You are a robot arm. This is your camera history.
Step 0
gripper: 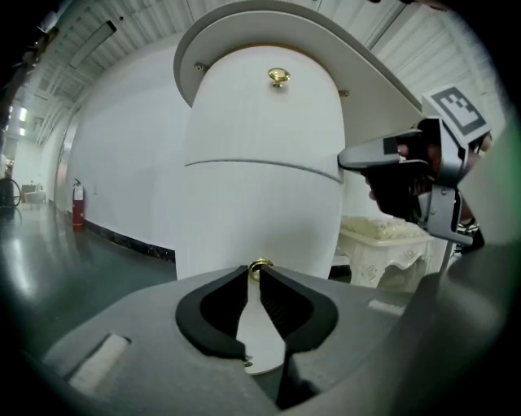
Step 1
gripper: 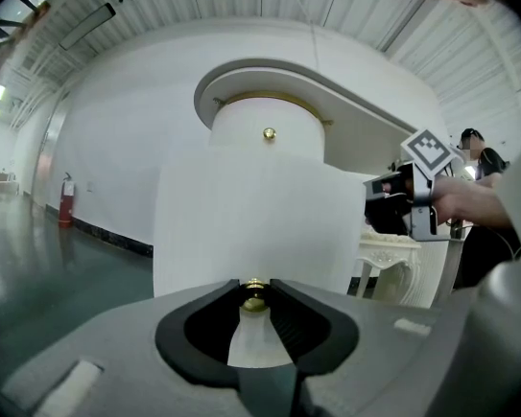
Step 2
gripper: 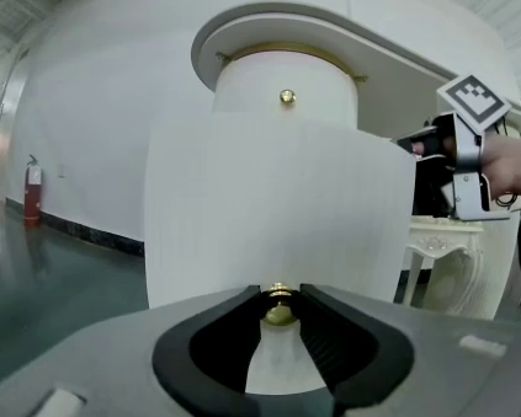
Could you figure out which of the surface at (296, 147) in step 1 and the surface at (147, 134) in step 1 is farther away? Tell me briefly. The surface at (147, 134) in step 1 is further away.
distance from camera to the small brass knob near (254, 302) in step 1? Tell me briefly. Its depth is about 3.9 inches.
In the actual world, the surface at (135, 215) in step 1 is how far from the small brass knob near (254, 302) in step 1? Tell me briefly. The distance is about 42.5 inches.
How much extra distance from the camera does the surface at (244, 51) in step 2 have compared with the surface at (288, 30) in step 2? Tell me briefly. Approximately 2.7 inches.
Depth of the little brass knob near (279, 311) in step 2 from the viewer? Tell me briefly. Maybe 4.0 inches.
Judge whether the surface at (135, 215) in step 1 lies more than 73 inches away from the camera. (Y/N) N
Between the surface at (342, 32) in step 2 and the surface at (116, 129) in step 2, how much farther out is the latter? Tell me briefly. Just about 25.3 inches.
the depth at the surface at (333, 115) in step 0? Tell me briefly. It's roughly 5.5 inches from the lens.
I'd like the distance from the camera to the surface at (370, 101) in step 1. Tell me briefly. The camera is 10.9 inches from the surface at (370, 101) in step 1.
